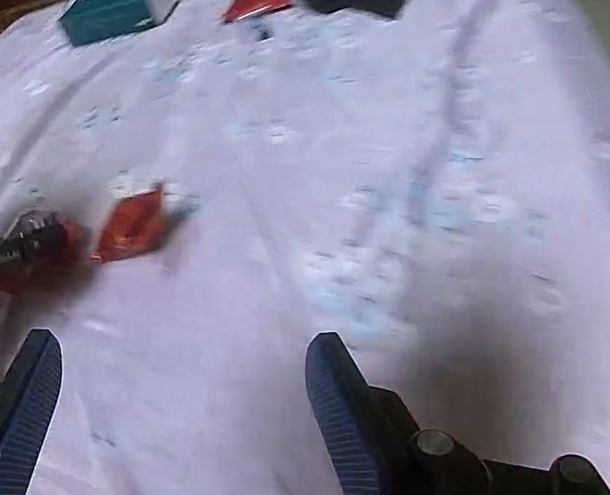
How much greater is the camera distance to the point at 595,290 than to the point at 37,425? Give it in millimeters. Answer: Approximately 157 millimeters.
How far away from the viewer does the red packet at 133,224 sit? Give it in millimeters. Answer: Approximately 303 millimeters.
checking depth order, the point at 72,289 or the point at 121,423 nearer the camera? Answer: The point at 121,423.
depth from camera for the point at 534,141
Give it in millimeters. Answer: Approximately 325 millimeters.
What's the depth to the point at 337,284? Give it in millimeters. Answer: Approximately 292 millimeters.
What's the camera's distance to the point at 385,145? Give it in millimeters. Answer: Approximately 357 millimeters.
